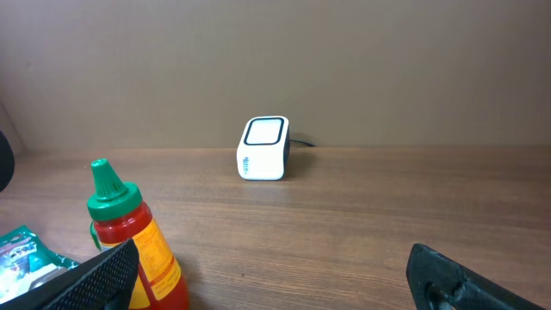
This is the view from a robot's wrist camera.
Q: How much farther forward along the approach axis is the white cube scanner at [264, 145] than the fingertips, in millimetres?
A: ~405 mm
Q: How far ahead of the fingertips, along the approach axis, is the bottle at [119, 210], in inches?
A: ~4.1 in
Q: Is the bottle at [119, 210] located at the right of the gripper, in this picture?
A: no
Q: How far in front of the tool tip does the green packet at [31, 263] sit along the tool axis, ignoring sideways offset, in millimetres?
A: ~192 mm
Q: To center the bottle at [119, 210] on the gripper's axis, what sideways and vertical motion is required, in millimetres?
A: 120 mm left / 58 mm down
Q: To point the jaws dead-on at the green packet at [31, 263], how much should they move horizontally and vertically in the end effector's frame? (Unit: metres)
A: 0.313 m left / 0.206 m down
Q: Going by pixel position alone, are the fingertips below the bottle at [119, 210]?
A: yes
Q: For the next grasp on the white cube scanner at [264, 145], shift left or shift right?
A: left
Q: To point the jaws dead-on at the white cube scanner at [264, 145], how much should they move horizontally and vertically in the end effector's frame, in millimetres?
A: 18 mm left / 128 mm down
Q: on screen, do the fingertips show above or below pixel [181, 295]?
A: above
